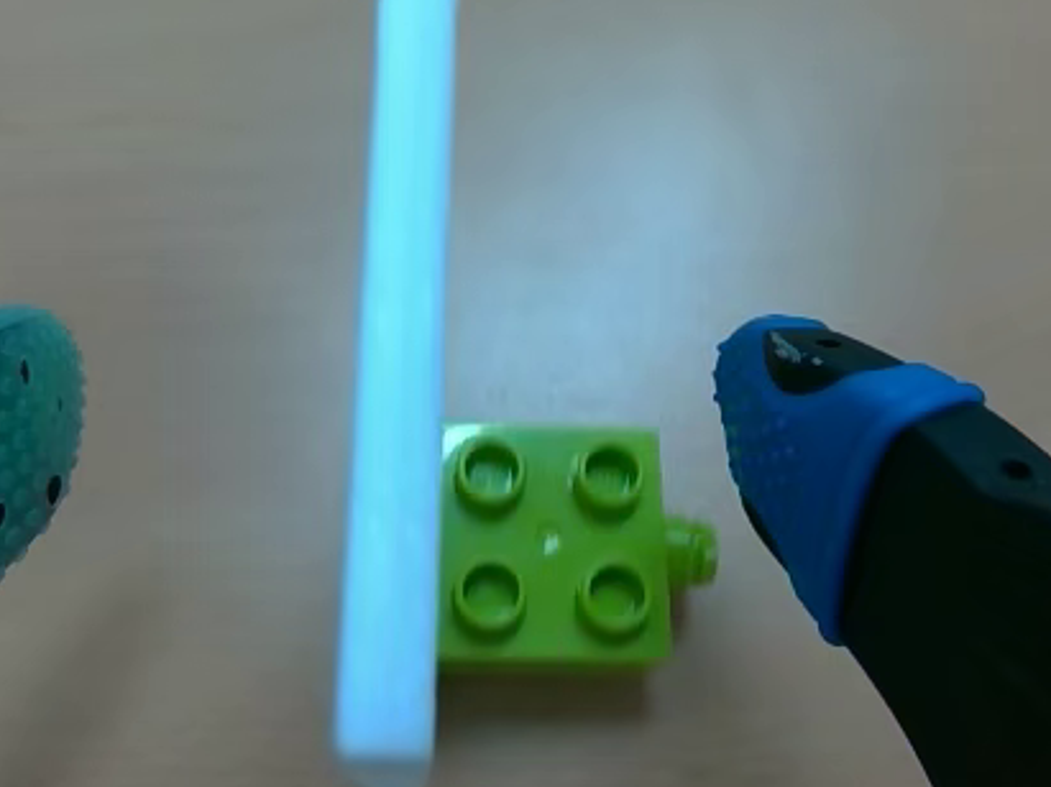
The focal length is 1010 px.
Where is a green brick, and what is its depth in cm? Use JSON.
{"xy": [553, 545], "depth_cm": 14.0}
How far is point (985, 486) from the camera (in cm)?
8.1
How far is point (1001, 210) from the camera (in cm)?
18.7
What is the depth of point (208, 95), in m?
0.19
